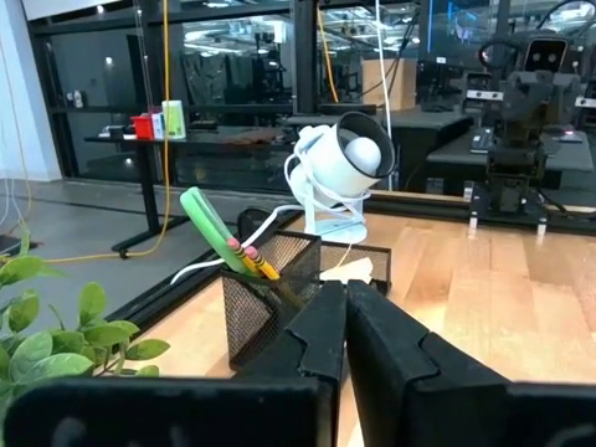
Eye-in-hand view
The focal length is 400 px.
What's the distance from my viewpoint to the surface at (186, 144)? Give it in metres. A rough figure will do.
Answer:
2.33 metres
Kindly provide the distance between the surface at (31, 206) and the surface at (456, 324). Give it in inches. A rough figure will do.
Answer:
165 inches
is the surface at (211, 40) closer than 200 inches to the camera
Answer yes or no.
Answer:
yes
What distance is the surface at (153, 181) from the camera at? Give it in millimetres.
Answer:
2856 millimetres
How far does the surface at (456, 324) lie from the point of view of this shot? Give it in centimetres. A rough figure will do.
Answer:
42 centimetres
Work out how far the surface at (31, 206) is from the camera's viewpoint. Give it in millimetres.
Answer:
3692 millimetres
